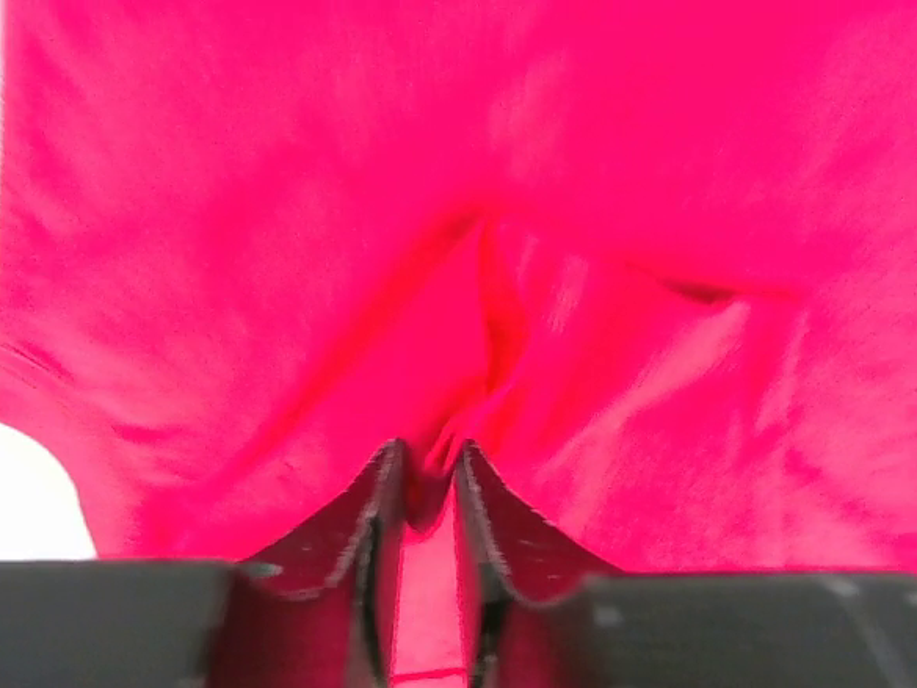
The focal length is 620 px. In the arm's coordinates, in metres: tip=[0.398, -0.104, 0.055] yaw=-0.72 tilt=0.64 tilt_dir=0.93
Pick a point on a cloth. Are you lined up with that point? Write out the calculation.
Cloth: at (604, 238)
Going straight down, the gripper lands at: (436, 411)
Offset right in the image ≈ 0.047 m
Offset up in the image ≈ 0.050 m
Image right, in the arm's axes = (cos(yaw), sin(yaw)) = (cos(-0.72), sin(-0.72)) = (0.752, -0.659)
Image up, in the arm's axes = (-sin(yaw), cos(yaw)) = (0.659, 0.752)
Move = offset right × image right + offset up × image up = 0.047 × (0.752, -0.659) + 0.050 × (0.659, 0.752) = (0.068, 0.007) m
Target = tip + move = (0.398, -0.104) + (0.068, 0.007) = (0.466, -0.097) m
Distance to move = √(0.068² + 0.007²) = 0.068 m
Lined up (within 0.02 m)? 0.068 ≥ 0.02, so no
